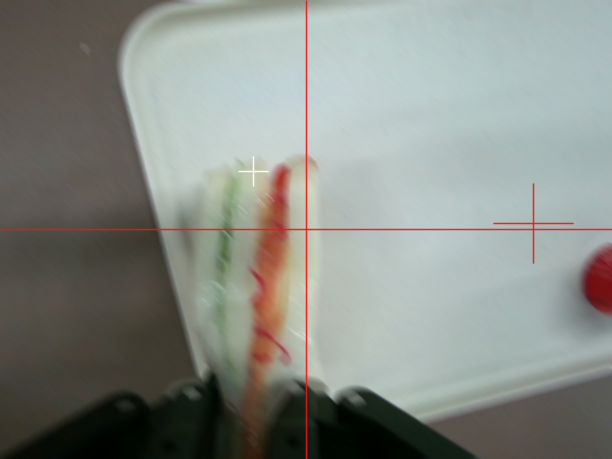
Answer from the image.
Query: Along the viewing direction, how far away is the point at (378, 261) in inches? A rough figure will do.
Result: about 9 in
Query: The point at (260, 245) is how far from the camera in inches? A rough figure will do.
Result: about 5 in
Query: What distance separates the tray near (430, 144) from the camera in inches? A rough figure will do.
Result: about 9 in
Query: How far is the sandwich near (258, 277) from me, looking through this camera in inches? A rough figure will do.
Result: about 5 in
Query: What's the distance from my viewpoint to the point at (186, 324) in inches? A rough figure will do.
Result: about 9 in
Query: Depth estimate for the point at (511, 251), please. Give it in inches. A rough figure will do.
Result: about 10 in
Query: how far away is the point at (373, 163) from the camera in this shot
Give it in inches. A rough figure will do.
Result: about 9 in
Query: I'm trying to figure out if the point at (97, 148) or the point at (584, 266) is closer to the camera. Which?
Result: the point at (97, 148)
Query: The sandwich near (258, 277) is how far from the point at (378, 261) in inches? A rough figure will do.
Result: about 5 in
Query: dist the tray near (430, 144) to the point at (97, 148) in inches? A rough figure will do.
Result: about 7 in
